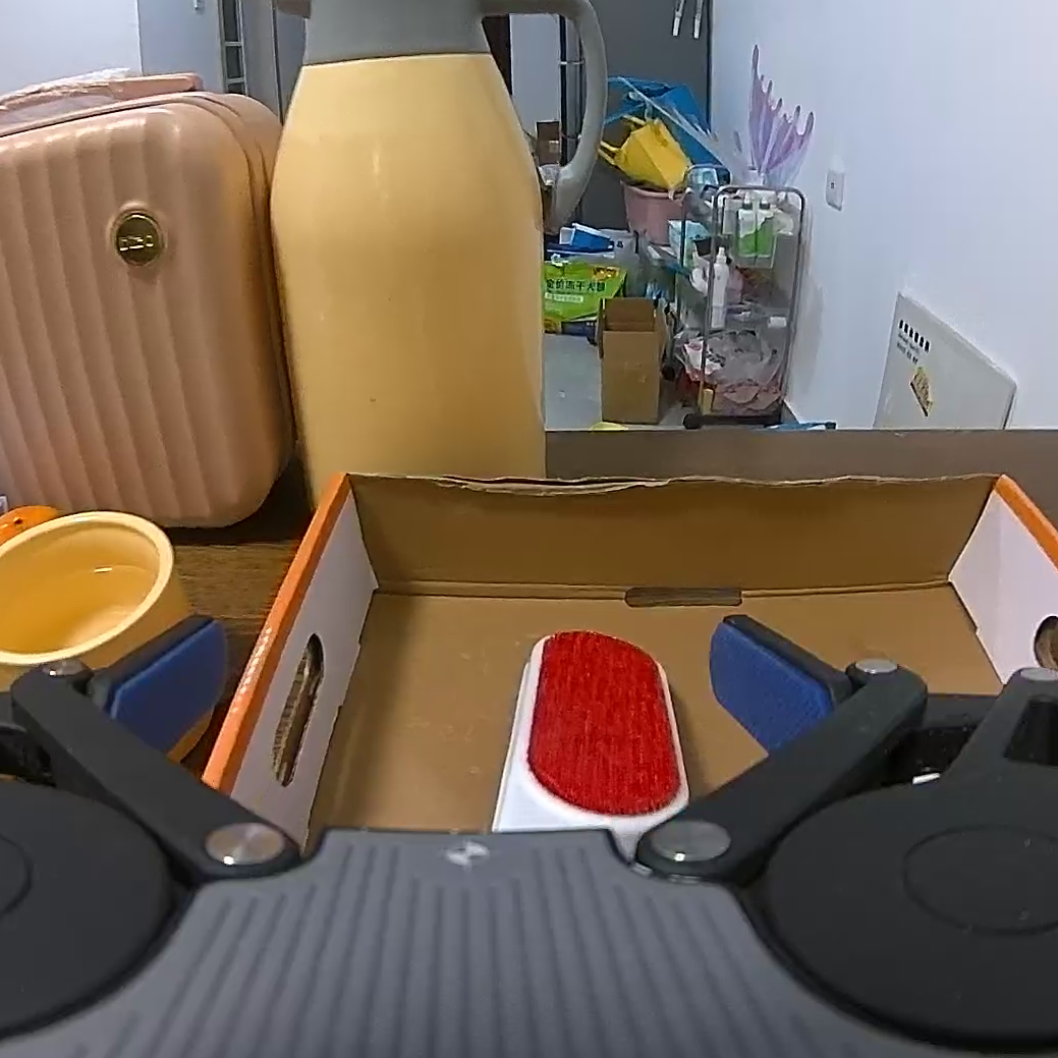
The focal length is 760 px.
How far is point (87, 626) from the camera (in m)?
0.300
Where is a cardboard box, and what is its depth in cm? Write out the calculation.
Location: (628, 323)
Edges: (601, 361), (663, 361)
Size in the image = 663 - 601 = 62 px
Actual size ≈ 17.1 cm
Distance = focal length * actual size / size in the image = 760 * 17.1 / 62 = 209.6 cm
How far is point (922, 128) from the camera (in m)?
1.152
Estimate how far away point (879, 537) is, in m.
0.332
